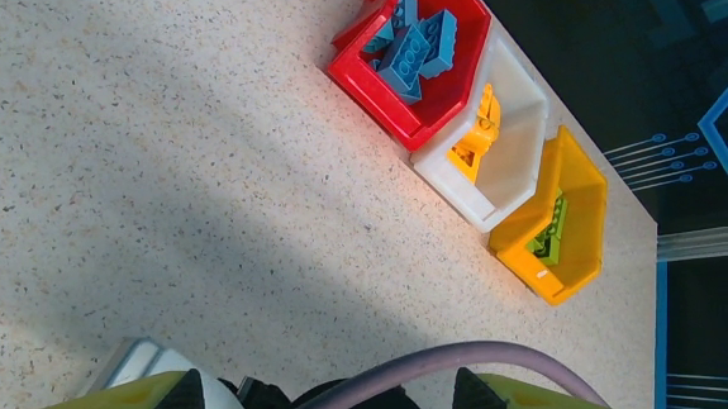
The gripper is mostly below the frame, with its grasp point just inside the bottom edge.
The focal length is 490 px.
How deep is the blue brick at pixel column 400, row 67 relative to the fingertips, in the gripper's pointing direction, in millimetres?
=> 413 mm
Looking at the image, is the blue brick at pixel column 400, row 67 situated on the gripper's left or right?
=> Right
